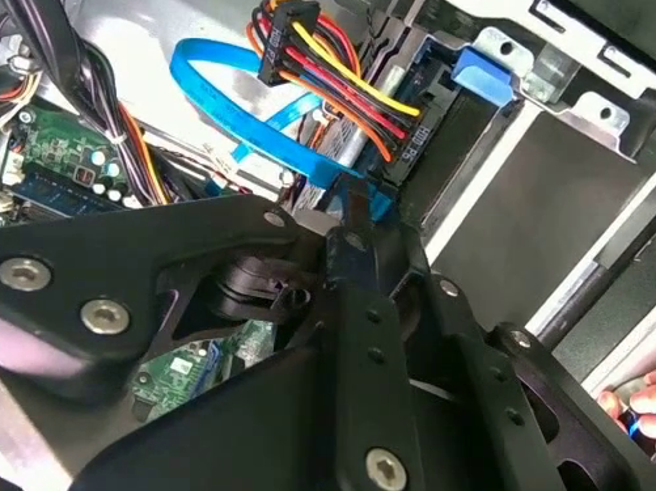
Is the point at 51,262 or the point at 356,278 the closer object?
the point at 51,262

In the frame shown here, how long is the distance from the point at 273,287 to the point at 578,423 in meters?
0.066

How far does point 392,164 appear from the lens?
149 millimetres

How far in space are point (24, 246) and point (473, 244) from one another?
0.235 m

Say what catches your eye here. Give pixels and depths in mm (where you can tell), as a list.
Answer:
- black connector (275,54): 150 mm
- flat light-blue ribbon cable (235,118)

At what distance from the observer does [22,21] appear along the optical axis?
169 millimetres

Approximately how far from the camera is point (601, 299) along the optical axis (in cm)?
15.7

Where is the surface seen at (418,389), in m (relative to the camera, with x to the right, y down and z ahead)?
(0.016, 0.025, 0.090)

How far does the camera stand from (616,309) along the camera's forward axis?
158 mm

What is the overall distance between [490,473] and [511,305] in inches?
5.90

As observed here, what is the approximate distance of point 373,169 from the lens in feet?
0.528

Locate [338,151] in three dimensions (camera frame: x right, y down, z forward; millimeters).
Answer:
(4, -34, 186)

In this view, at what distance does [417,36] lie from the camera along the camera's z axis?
0.519ft

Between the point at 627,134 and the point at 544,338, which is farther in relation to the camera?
the point at 544,338

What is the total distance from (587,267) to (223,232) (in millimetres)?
118

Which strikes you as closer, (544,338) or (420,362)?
(420,362)

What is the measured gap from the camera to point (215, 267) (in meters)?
0.099

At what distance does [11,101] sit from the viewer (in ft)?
0.878
